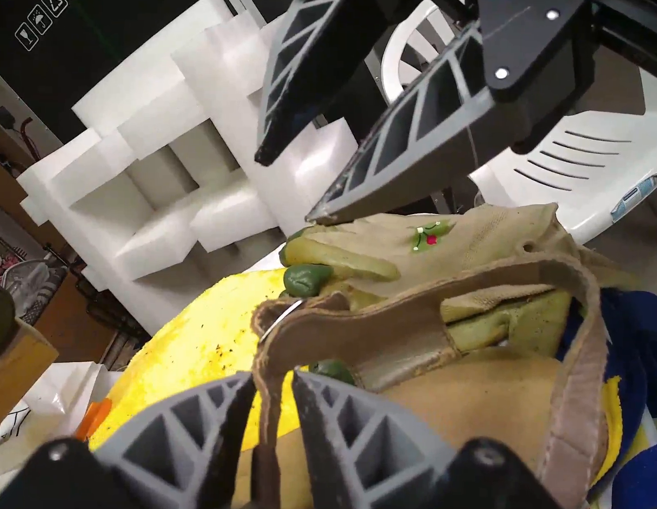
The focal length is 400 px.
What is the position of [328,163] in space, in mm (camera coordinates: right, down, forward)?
(4, -183, 804)

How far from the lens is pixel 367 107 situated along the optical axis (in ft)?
3.412

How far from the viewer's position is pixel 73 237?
3.195ft

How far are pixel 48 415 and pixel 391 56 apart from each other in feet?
3.153

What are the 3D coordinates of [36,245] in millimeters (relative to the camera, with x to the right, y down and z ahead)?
(-1672, -65, 2042)

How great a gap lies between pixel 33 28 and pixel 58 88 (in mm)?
190

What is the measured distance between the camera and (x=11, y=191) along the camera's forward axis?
207.6 cm

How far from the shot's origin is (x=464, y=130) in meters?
0.099

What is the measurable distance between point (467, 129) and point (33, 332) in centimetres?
30.4

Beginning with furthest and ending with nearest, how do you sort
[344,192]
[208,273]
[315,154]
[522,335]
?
[208,273]
[315,154]
[522,335]
[344,192]

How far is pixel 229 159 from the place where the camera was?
103.5 cm

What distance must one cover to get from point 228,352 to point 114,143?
0.771 metres

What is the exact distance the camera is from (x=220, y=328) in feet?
0.872

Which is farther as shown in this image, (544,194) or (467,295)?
(544,194)

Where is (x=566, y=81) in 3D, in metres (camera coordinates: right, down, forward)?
(0.061, -0.044, 0.100)

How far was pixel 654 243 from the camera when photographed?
3.594 ft

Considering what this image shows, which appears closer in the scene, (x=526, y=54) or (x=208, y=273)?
(x=526, y=54)

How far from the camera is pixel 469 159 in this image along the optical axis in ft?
0.345

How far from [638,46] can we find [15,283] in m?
1.924

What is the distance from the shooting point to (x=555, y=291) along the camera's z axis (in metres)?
0.192

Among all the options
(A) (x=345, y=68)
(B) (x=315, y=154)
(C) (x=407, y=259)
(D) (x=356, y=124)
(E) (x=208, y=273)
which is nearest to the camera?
(A) (x=345, y=68)

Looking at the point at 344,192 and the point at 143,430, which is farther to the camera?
the point at 344,192

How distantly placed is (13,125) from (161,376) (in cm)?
304.3
